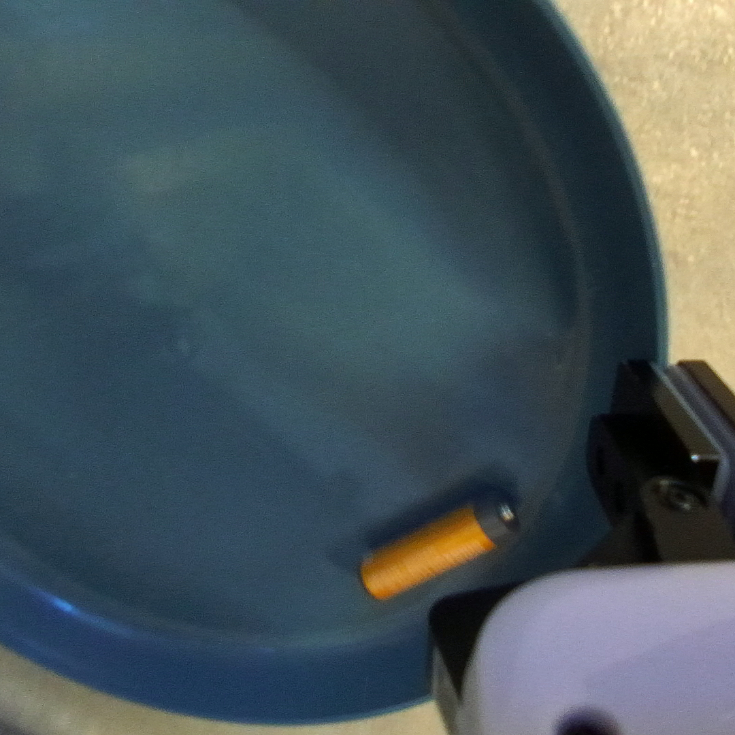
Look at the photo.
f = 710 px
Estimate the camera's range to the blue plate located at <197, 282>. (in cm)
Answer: approximately 20.7 cm
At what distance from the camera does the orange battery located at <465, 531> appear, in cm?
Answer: approximately 22.1 cm
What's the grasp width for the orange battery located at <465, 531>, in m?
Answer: approximately 0.015 m
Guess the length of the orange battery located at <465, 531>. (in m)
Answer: approximately 0.054 m
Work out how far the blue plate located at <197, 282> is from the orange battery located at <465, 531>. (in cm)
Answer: approximately 11.0 cm
